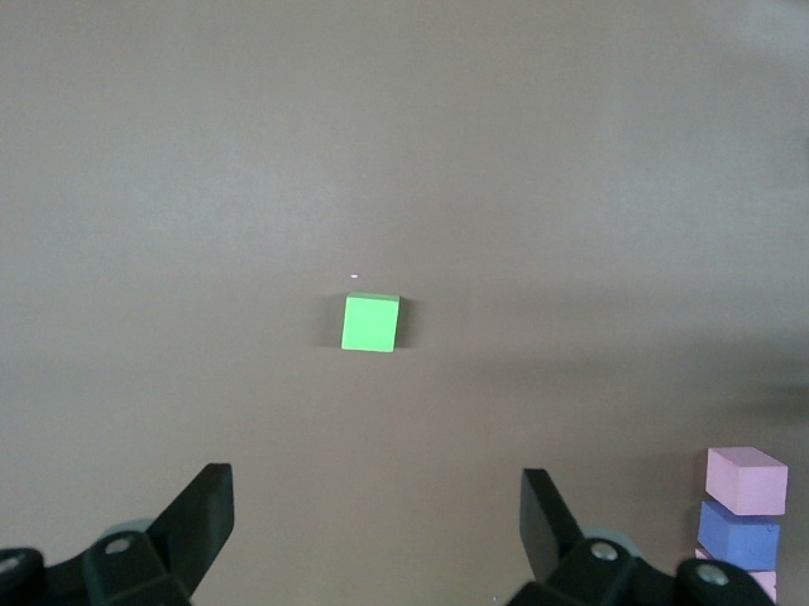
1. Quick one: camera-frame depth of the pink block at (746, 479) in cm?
It's roughly 58.5 centimeters from the lens.
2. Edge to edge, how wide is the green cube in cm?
About 5.8 centimeters across.
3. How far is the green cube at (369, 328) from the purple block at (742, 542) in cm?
My estimate is 52.3 centimeters.
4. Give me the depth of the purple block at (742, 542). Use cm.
I'd say 59.2 centimeters.
